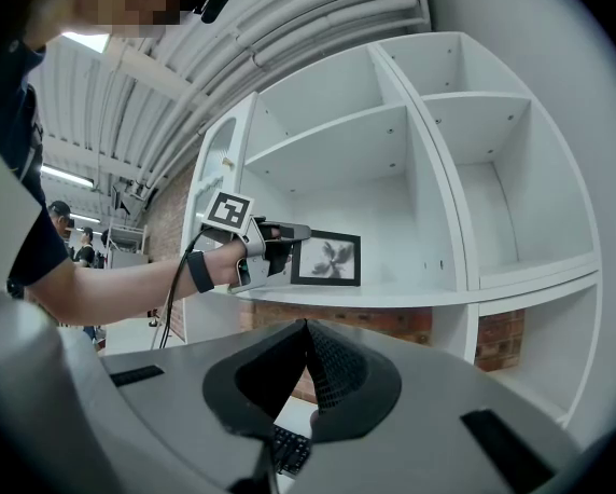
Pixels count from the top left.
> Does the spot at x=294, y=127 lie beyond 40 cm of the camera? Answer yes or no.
yes
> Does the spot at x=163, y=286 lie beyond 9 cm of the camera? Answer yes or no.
yes
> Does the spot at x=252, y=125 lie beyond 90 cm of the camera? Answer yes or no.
no
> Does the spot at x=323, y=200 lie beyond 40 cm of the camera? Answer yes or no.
yes
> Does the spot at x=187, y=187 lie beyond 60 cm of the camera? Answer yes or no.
yes
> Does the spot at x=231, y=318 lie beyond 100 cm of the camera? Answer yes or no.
no
